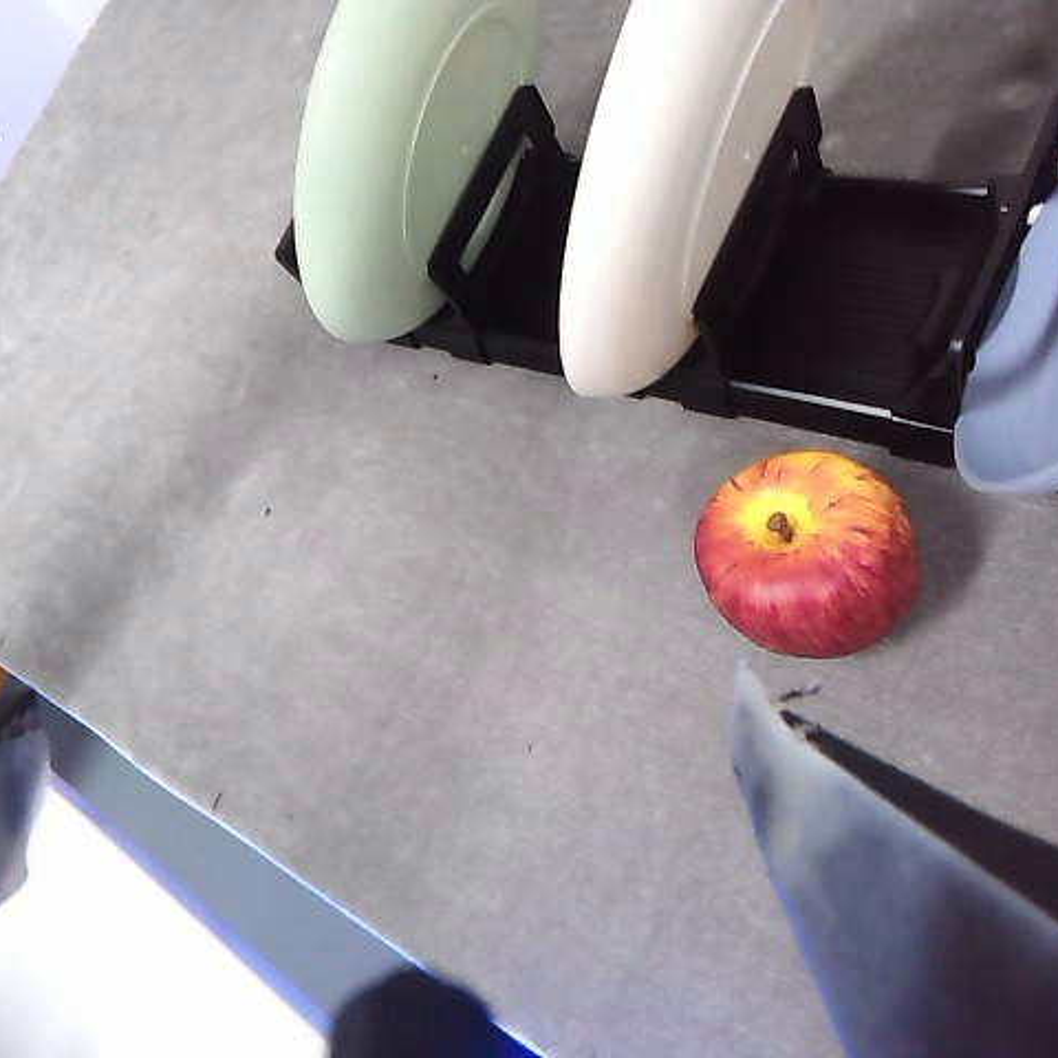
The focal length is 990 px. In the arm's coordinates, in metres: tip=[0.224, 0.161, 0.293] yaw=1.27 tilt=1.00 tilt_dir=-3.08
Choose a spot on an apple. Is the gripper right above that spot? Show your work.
Apple: pixel (805, 541)
Spot straight below the gripper: (780, 966)
Offset right in the picture ~ 0.044 m
Offset up in the picture ~ 0.122 m
Picture right, in the arm's axes = (cos(yaw), sin(yaw)) = (cos(1.27), sin(1.27)) = (0.296, 0.955)
Picture up, in the arm's axes = (-sin(yaw), cos(yaw)) = (-0.955, 0.296)
Move = offset right * picture right + offset up * picture up = 0.044 * (0.296, 0.955) + 0.122 * (-0.955, 0.296) = (-0.103, 0.078) m
New position = tip + move = (0.224, 0.161) + (-0.103, 0.078) = (0.121, 0.239) m
Length of the move = sqrt((-0.103)**2 + 0.078**2) = 0.129 m
Lined up (within 0.02 m)? 0.129 >= 0.02, so no
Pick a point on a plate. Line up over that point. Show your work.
Plate: pixel (413, 87)
Spot straight below the gripper: (780, 966)
Offset right in the picture ~ -0.055 m
Offset up in the picture ~ 0.305 m
Picture right, in the arm's axes = (cos(yaw), sin(yaw)) = (cos(1.27), sin(1.27)) = (0.296, 0.955)
Picture up, in the arm's axes = (-sin(yaw), cos(yaw)) = (-0.955, 0.296)
Move = offset right * picture right + offset up * picture up = -0.055 * (0.296, 0.955) + 0.305 * (-0.955, 0.296) = (-0.308, 0.038) m
New position = tip + move = (0.224, 0.161) + (-0.308, 0.038) = (-0.084, 0.199) m
Length of the move = sqrt((-0.308)**2 + 0.038**2) = 0.310 m
Lined up to begin with (within 0.02 m)? 0.310 >= 0.02, so no
